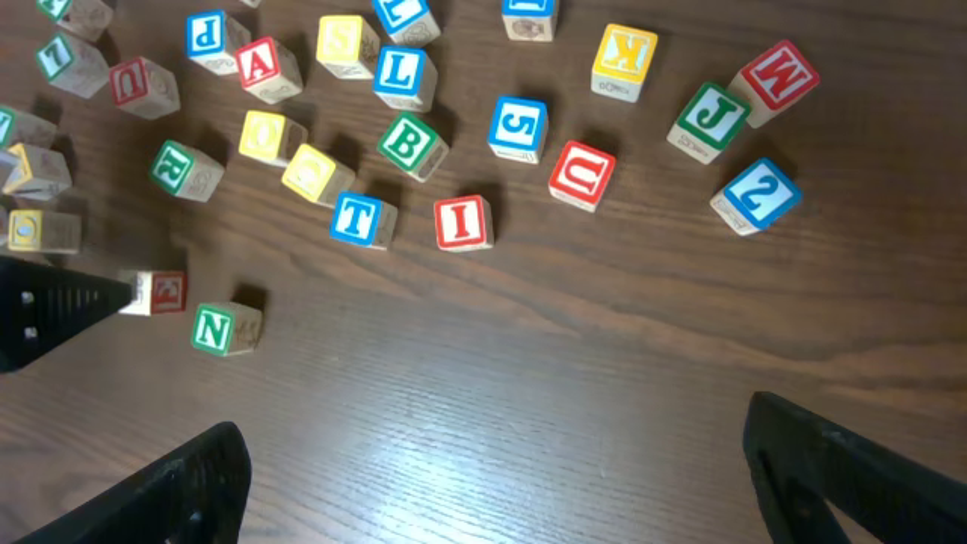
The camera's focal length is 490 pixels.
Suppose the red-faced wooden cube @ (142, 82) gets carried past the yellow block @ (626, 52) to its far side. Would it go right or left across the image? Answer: right
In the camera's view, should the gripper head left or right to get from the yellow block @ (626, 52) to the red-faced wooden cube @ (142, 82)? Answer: left
